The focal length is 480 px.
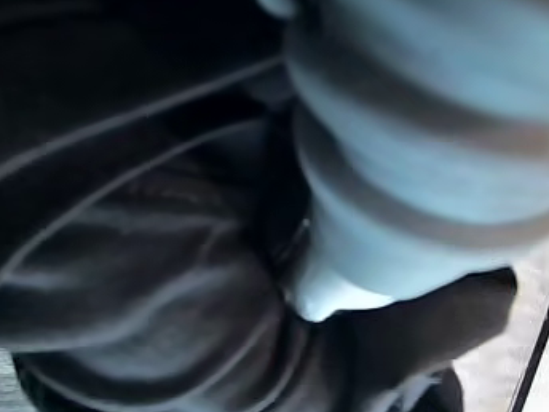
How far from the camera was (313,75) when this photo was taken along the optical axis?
74mm

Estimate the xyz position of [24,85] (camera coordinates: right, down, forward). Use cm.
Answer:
(-4.1, -2.0, 8.0)

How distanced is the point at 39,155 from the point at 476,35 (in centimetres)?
6.7

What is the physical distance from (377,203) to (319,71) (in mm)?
24

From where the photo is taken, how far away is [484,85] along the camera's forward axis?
0.222 feet

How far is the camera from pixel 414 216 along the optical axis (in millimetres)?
82

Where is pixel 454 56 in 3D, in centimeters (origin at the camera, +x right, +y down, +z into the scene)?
(2.3, -1.9, 6.5)

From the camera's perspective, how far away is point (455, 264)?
86 mm

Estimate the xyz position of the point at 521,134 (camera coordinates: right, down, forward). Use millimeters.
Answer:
(36, -10, 72)

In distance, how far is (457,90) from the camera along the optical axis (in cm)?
7.0

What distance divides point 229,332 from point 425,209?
0.141ft

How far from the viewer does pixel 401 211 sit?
8.1 cm

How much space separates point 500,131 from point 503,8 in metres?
0.018

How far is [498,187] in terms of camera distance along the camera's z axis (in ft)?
0.248

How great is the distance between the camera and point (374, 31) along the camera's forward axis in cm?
6.7

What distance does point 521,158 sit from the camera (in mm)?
72
